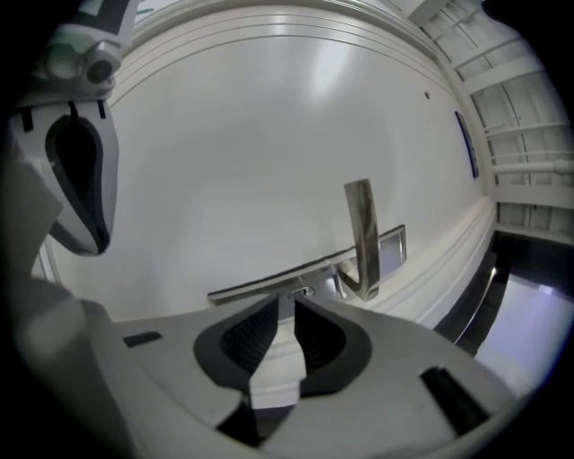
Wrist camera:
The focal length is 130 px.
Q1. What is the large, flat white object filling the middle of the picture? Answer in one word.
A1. Door

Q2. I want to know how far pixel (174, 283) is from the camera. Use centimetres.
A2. around 14.9 cm

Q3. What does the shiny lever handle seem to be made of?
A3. It seems to be made of metal.

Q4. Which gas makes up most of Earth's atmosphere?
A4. Nitrogen

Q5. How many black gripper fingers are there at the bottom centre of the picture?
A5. Two

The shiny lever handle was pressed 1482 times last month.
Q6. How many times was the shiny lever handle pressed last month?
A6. 1482 times

